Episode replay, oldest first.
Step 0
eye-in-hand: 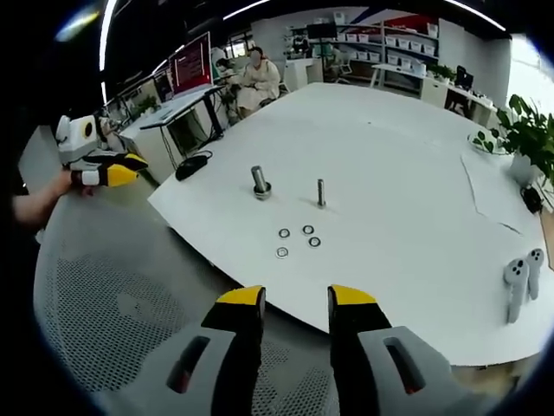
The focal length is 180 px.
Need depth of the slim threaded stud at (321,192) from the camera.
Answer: 30.0 cm
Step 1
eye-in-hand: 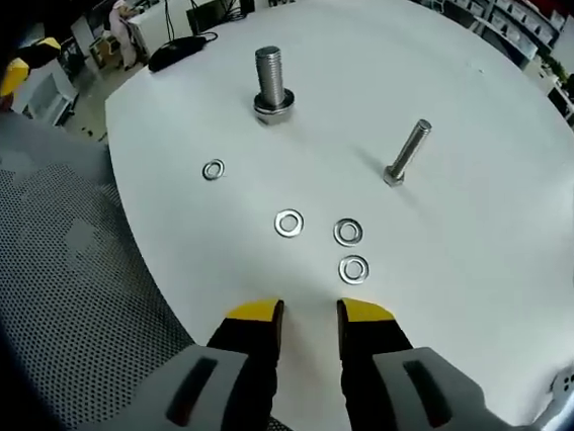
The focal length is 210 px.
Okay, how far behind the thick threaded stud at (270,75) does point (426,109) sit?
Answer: 3.9 cm
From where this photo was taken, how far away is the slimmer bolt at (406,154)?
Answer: 11.8 cm
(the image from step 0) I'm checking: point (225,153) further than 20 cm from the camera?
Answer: yes
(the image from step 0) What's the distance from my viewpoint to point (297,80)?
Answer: 288.9 cm
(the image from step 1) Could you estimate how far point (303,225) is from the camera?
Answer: 14.1 cm
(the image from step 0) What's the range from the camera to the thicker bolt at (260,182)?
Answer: 33.4 cm
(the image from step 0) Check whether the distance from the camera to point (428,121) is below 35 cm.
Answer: no
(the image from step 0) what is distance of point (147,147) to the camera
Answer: 142.1 cm
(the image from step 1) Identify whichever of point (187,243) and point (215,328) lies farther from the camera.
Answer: point (187,243)
